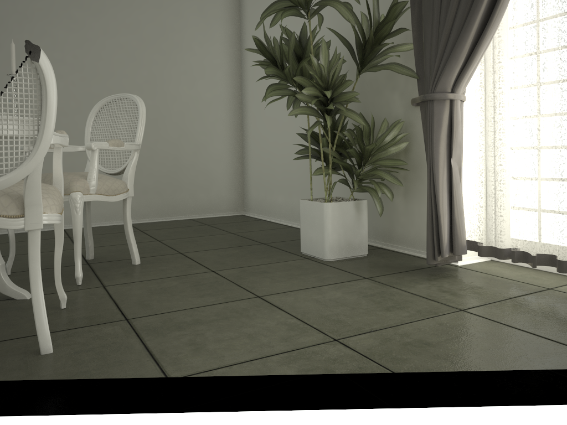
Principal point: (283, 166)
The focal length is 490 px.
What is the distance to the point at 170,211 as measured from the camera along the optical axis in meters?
5.03

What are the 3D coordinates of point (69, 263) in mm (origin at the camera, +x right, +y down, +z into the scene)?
(-1322, 602, 3021)

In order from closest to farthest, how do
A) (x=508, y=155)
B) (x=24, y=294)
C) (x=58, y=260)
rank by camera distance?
(x=58, y=260)
(x=24, y=294)
(x=508, y=155)

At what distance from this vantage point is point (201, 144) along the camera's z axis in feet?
17.0

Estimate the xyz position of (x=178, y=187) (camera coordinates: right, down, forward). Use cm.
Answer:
(-109, 22, 507)

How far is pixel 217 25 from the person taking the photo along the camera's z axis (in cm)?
526

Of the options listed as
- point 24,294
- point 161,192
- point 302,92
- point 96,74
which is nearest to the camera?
point 24,294

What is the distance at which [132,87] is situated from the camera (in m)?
4.84

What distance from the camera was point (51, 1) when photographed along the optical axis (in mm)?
4486

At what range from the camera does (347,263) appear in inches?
113

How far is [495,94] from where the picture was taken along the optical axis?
8.17 feet

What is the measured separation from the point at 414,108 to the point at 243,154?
8.75ft

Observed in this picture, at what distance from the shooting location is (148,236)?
4.01 meters

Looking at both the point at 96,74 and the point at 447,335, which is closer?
the point at 447,335

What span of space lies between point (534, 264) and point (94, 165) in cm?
223

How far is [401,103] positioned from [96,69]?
3012 mm

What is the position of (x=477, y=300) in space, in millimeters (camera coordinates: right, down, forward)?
(839, 579, 2113)

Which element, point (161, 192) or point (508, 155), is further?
point (161, 192)

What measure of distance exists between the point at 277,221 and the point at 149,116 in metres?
1.66

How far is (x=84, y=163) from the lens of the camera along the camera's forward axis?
4.63 m

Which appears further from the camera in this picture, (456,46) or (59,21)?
(59,21)

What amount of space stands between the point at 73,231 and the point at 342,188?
2000mm

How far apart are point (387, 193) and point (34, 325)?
2.02 m
